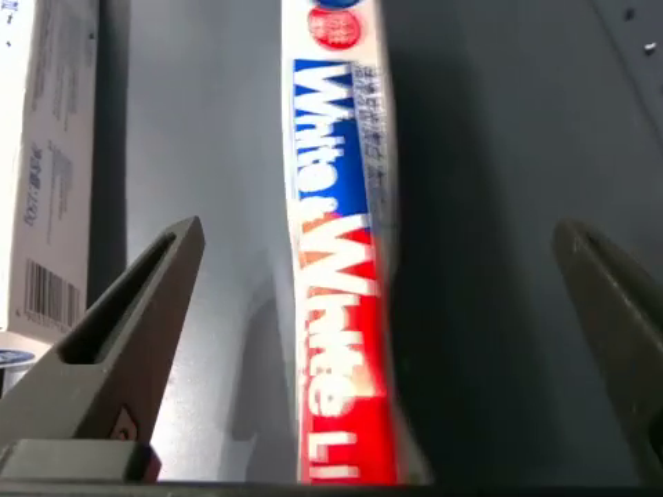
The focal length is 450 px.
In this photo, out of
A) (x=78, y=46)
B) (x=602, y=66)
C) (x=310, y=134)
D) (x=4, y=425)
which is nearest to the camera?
(x=4, y=425)

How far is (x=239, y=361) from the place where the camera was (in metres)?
0.17

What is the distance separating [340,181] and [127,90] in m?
0.13

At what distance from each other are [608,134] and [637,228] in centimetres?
5.2

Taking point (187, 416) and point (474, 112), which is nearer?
point (187, 416)

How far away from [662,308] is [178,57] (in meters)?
0.21

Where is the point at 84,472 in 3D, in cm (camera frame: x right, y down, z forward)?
(-3.3, 3.0, 6.2)

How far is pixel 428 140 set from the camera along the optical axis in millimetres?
217

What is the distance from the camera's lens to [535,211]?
0.678ft

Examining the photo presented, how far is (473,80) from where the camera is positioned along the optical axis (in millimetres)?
235

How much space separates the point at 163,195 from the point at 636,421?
0.563 feet

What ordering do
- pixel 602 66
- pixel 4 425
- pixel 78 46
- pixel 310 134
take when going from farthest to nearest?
pixel 602 66 > pixel 78 46 > pixel 310 134 > pixel 4 425

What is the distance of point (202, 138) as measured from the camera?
20.1 centimetres

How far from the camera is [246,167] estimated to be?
19.8cm

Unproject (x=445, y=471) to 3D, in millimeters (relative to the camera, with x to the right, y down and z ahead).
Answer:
(40, 78, 160)

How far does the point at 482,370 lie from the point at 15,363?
0.17m

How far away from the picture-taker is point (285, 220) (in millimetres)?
190

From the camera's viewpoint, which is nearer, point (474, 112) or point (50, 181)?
point (50, 181)

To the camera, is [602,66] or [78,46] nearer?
[78,46]

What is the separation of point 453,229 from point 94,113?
16.5 centimetres

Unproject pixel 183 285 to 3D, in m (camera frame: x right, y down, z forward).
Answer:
(-0.037, 0.009, 0.114)

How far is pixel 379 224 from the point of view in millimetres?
142

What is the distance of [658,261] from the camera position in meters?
0.20
